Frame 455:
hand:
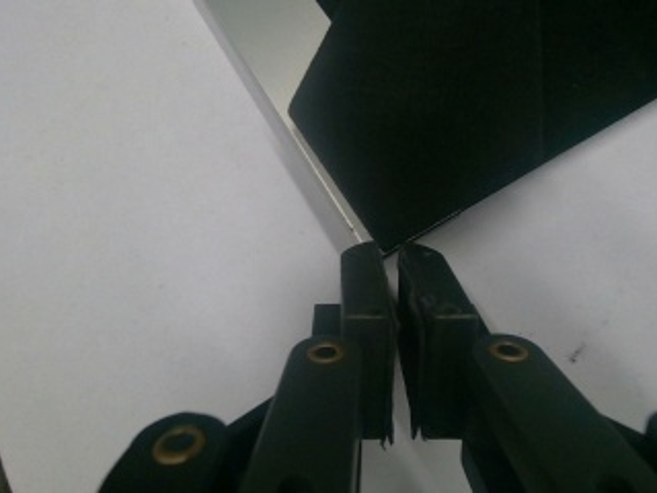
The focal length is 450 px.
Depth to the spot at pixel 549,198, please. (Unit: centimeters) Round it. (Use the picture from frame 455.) 12
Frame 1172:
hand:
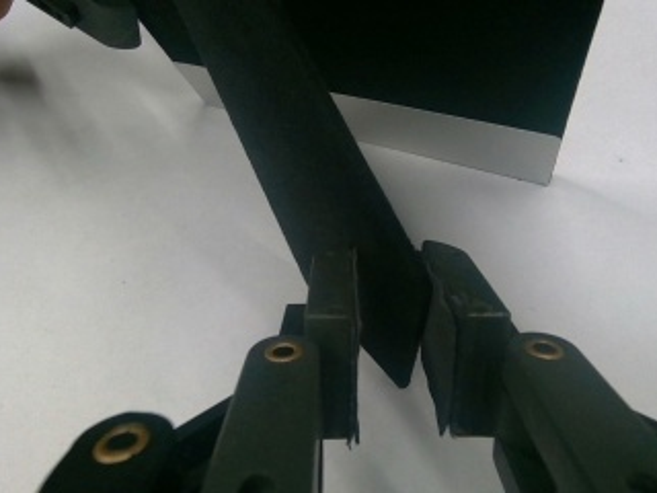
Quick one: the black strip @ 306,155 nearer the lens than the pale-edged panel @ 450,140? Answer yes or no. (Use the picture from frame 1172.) Yes
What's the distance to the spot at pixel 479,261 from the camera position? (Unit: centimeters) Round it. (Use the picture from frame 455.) 11
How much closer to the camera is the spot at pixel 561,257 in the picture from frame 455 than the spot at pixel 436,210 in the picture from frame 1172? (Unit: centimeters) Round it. 4
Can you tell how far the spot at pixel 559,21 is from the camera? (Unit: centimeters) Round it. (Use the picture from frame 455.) 13
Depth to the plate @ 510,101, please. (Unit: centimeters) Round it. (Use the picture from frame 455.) 12
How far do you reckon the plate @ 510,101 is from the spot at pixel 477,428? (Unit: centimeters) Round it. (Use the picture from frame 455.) 9
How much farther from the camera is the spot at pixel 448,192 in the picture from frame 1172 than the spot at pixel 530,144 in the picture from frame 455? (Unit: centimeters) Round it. 4
